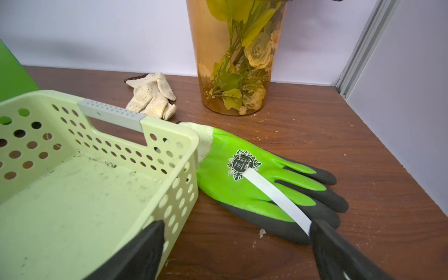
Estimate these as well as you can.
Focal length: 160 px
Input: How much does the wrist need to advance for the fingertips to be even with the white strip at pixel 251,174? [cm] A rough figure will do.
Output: It's 9 centimetres.
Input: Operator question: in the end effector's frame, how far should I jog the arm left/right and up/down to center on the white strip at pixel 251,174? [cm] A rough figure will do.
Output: In the gripper frame, pointing the fingers straight at the white strip at pixel 251,174 calls for a shift of 3 centimetres to the right and 3 centimetres down.
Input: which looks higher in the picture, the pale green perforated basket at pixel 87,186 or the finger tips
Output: In the picture, the pale green perforated basket at pixel 87,186 appears higher than the finger tips.
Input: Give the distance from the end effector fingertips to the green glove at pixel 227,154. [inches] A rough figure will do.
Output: Approximately 5 inches.
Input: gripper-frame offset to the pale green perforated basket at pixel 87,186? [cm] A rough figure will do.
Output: It's 18 centimetres to the left, 5 centimetres down and 9 centimetres forward in the gripper's frame.
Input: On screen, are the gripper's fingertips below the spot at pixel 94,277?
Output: No.
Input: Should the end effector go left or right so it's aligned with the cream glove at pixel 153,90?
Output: Left.
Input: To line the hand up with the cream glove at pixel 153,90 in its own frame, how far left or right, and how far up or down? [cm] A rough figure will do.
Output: The in-plane displacement from the gripper axis to the cream glove at pixel 153,90 amounts to 16 centimetres to the left and 3 centimetres up.
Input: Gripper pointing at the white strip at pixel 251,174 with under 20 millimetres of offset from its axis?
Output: No.
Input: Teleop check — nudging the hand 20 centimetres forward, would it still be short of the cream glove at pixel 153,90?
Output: Yes.
